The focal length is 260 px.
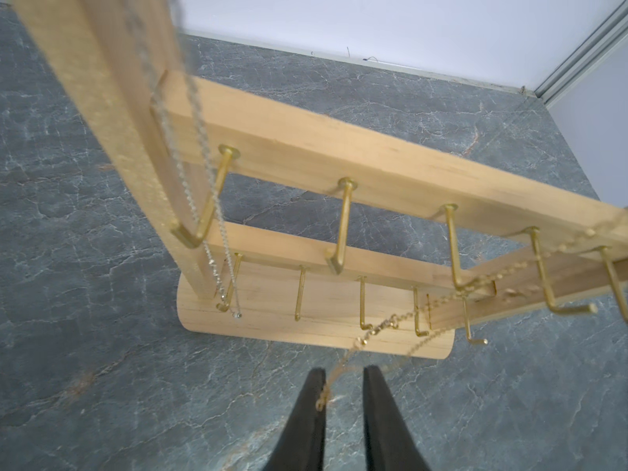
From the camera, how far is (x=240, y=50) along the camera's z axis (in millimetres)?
355

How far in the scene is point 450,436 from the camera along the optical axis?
0.738ft

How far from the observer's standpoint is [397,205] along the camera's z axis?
9.7 cm

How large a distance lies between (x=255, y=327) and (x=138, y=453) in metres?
0.101

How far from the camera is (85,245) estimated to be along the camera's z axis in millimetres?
233

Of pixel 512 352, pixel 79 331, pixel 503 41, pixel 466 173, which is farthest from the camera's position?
pixel 503 41

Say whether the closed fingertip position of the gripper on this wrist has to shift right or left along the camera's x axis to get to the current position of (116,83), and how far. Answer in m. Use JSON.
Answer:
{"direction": "left", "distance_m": 0.052}

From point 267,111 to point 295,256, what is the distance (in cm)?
9.2

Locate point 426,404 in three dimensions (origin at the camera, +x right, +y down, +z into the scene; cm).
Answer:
(10.2, 14.3, 23.2)

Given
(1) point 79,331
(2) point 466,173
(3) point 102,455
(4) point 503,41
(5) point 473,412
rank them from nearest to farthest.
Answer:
(2) point 466,173 → (3) point 102,455 → (1) point 79,331 → (5) point 473,412 → (4) point 503,41

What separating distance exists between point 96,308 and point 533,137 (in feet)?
2.099

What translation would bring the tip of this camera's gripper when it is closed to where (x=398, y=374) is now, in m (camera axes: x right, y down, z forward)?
(0.068, 0.070, 0.142)

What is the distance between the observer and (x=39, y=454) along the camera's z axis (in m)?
0.182

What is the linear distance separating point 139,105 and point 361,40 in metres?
0.459

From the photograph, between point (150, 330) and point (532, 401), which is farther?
point (532, 401)

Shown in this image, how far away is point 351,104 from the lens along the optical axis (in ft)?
1.197

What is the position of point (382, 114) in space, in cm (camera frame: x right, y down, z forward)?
(9.9, -16.3, 37.1)

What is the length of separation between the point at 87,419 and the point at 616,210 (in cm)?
31.9

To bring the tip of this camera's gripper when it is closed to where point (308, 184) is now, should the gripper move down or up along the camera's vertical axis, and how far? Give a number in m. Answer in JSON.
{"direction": "up", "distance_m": 0.066}

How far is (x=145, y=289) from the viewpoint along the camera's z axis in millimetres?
228

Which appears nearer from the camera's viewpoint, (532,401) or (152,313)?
(152,313)

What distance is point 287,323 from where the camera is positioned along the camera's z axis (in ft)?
0.745

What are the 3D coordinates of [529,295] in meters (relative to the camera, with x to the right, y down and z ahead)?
(0.137, 0.036, 0.156)

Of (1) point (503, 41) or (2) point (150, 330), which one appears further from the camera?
(1) point (503, 41)

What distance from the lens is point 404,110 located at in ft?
1.263

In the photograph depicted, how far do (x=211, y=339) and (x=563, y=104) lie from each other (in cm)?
72.8

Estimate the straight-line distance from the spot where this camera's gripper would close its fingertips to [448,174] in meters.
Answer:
0.079
